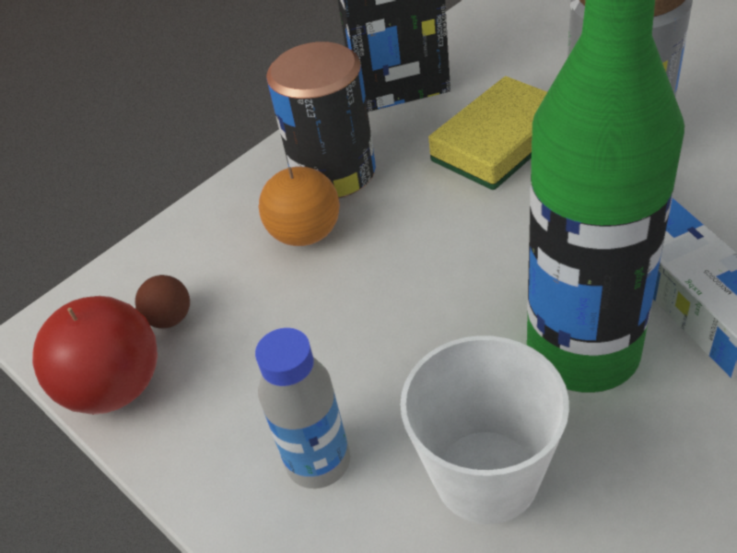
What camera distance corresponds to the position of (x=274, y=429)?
47.4 cm

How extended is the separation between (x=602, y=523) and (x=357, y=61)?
37.8 cm

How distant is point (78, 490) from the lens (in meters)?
1.537

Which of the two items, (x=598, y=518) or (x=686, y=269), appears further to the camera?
(x=686, y=269)

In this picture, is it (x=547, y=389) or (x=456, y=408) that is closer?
(x=547, y=389)

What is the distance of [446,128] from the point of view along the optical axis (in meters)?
0.699

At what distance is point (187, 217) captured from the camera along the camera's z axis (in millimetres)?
703

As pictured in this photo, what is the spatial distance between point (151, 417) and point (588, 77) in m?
0.362

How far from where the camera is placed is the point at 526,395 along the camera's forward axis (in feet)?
1.587

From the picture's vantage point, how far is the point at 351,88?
62.9cm

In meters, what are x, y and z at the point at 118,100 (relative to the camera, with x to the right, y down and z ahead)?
(-0.738, -0.518, 2.432)

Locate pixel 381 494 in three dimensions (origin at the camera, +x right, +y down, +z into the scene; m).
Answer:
(0.008, 0.133, 0.504)

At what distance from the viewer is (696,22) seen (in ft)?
2.658

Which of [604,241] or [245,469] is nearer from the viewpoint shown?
[604,241]

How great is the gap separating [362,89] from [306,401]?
292 millimetres

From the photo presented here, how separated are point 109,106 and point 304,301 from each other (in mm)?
2001

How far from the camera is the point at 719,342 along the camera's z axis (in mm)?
524
